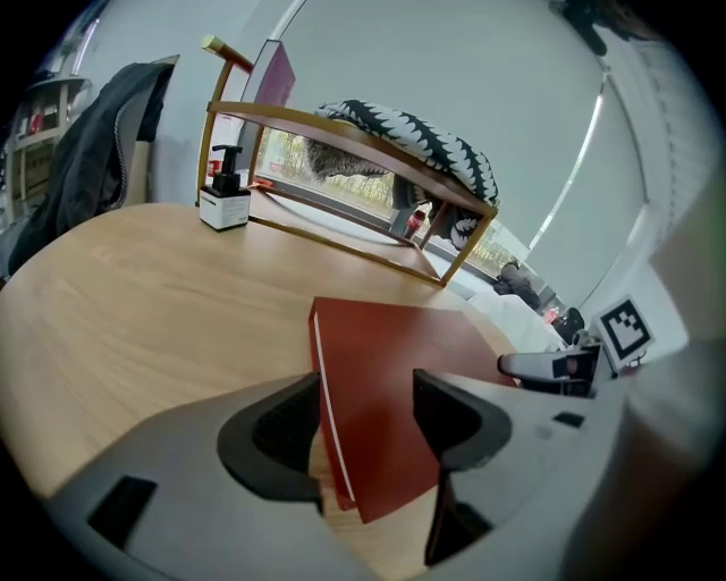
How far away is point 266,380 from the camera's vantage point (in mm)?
109

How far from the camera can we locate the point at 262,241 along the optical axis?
0.256m

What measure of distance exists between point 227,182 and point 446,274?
0.510 meters

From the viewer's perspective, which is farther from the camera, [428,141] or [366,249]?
[366,249]

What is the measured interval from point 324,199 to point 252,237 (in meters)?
0.681

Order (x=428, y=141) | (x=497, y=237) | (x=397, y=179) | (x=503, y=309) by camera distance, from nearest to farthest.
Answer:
(x=428, y=141), (x=397, y=179), (x=503, y=309), (x=497, y=237)

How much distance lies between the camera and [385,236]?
0.634 metres

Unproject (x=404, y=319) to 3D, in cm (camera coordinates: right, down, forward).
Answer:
(3.4, 2.7, 15.0)

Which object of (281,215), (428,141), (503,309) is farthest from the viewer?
(503,309)

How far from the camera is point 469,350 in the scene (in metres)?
0.152

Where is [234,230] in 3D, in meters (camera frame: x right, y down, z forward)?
(-0.225, -0.101, 0.243)

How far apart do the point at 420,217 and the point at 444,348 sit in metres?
0.664

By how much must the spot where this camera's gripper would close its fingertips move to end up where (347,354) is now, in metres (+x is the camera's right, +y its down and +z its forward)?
(-0.021, -0.008, 0.005)

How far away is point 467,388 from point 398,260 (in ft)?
1.422

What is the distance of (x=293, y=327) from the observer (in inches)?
6.27

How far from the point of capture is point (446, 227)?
1.787 ft

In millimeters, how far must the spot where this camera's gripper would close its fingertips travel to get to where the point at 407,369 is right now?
24

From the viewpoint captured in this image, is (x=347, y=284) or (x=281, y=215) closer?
(x=347, y=284)

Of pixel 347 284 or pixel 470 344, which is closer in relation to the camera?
pixel 470 344

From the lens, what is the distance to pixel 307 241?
32.4cm

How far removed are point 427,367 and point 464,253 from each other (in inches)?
14.86

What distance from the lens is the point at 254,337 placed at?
132mm

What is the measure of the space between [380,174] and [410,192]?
12.8cm

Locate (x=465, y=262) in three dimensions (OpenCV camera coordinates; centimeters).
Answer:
(65.9, -17.9, 103.4)

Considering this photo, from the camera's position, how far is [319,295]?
0.695 feet

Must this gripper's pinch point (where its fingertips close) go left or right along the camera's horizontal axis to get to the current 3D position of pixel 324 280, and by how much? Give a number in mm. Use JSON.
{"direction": "left", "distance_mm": 67}

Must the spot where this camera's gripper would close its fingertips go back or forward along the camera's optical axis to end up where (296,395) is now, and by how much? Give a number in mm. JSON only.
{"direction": "back", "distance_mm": 46}
